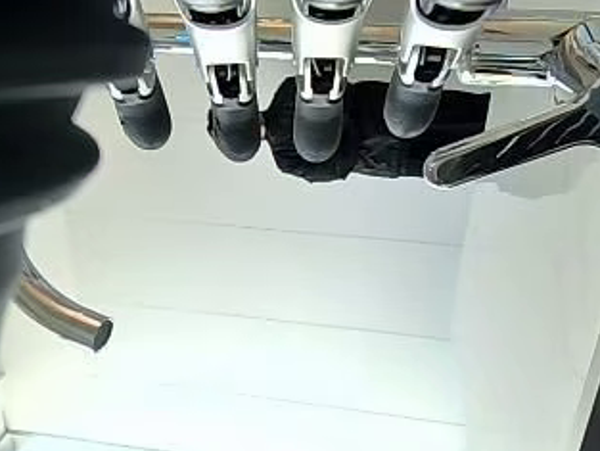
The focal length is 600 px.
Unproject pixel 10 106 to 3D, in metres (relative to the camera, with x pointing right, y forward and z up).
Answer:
(-0.030, 0.060, 0.012)

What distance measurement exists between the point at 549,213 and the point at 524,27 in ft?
1.299

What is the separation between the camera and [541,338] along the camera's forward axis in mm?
656

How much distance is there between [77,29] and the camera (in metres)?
0.064

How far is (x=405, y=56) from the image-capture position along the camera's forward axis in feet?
0.543

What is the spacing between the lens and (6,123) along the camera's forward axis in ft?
0.199

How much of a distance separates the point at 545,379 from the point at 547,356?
0.024 meters

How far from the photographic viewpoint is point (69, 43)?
6.3 centimetres

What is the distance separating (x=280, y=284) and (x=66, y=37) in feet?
7.081

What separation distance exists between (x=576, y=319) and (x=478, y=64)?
32.1 centimetres

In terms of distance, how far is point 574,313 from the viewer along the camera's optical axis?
57.5 centimetres

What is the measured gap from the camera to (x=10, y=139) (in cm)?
6.1

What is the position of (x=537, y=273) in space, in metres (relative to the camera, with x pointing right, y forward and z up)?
(0.269, 0.703, -0.055)

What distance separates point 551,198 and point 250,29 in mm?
614

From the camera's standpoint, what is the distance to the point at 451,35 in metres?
0.144

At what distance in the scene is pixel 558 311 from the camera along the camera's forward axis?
2.027ft

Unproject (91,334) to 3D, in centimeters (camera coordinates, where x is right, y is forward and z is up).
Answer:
(-12.1, 34.5, -6.4)
